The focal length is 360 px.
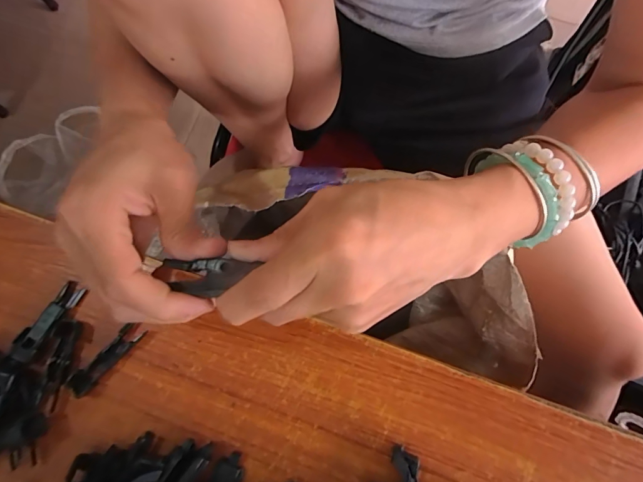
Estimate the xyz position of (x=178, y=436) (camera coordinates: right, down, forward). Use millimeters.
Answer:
(-91, 124, 229)

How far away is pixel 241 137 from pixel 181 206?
0.608ft

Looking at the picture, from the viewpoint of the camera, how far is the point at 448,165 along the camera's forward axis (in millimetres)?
407

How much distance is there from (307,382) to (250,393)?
0.037 meters

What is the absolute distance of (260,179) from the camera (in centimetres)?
33.2

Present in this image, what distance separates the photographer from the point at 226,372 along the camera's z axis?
0.237 m

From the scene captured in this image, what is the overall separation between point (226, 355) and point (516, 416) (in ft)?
0.623

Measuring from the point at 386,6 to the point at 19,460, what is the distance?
0.392 m

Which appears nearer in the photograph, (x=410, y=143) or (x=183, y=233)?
(x=183, y=233)

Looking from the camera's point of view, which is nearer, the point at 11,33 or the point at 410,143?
the point at 410,143

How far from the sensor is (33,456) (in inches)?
8.66

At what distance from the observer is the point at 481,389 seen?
9.31 inches

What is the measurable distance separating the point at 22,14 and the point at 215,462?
1476 millimetres

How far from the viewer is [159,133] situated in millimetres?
190

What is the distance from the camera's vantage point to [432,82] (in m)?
0.379

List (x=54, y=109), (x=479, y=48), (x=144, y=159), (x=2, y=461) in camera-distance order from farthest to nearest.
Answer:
(x=54, y=109) > (x=479, y=48) > (x=2, y=461) > (x=144, y=159)

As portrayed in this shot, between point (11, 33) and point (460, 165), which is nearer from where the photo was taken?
point (460, 165)

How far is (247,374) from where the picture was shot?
0.778 ft

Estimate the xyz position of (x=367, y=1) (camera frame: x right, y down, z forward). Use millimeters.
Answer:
(34, -180, 274)

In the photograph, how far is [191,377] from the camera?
0.236 meters

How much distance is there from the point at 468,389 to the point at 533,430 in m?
0.046

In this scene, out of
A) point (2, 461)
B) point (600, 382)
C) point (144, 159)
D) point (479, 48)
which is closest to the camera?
point (144, 159)

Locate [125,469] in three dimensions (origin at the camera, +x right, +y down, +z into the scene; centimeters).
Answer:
(-11.5, 13.3, 21.0)
